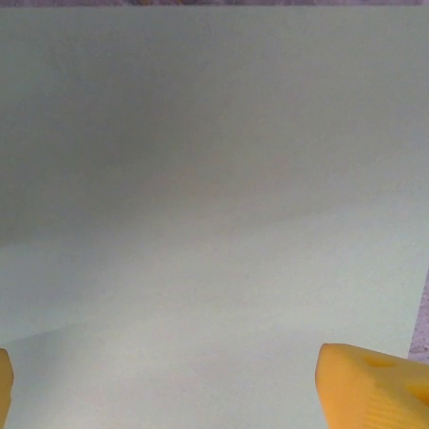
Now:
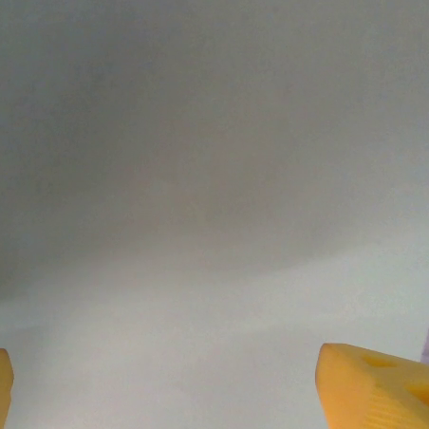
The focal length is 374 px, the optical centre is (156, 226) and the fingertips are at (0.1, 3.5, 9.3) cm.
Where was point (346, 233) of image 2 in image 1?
[342, 235]
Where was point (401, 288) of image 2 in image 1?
[389, 287]
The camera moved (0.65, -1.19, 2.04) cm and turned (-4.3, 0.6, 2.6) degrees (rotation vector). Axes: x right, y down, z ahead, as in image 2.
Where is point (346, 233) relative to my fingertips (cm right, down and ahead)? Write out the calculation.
Match in image 1: (342, 235)
Lens distortion: small
Without the rotation = (342, 235) rotated by (4.3, -0.6, -2.6) degrees = (337, 199)
Disparity in y = 199 - 233 = -34 px
Pixels from centre = 199 - 226 = -27 px
Depth = (focal length × move down - pixels from centre × move ahead) / disparity = (374 × (-1.19) - (-27) × 2.04) / (-34) = (-445.06 - (-55.08)) / (-34) = -389.98 / (-34) = 11.5 cm
Right of the camera = (x - centre x) × depth / focal length = (346 - 156) × 11.5 / 374 = 5.8 cm
Down from the camera = (y - centre y) × depth / focal length = (233 - 226) × 11.5 / 374 = 0.2 cm
From the fingertips = (right, down, depth) - fingertips = (5.8, 0.2, 11.5) - (0.1, 3.5, 9.3) = (5.7, -3.3, 2.2) cm
Would the fingertips close on that exact spot? no
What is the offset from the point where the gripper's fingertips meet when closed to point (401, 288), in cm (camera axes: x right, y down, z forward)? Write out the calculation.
Match in image 1: (389, 287)
Lens distortion: small
Without the rotation = (389, 287) rotated by (4.3, -0.6, -2.6) degrees = (384, 248)
Disparity in y = 248 - 288 = -40 px
Pixels from centre = 248 - 226 = 22 px
Depth = (focal length × move down - pixels from centre × move ahead) / disparity = (374 × (-1.19) - 22 × 2.04) / (-40) = (-445.06 - 44.88) / (-40) = -489.94 / (-40) = 12.2 cm
Right of the camera = (x - centre x) × depth / focal length = (401 - 156) × 12.2 / 374 = 8.0 cm
Down from the camera = (y - centre y) × depth / focal length = (288 - 226) × 12.2 / 374 = 2.0 cm
From the fingertips = (right, down, depth) - fingertips = (8.0, 2.0, 12.2) - (0.1, 3.5, 9.3) = (7.9, -1.5, 2.9) cm
Would the fingertips close on that exact spot? no
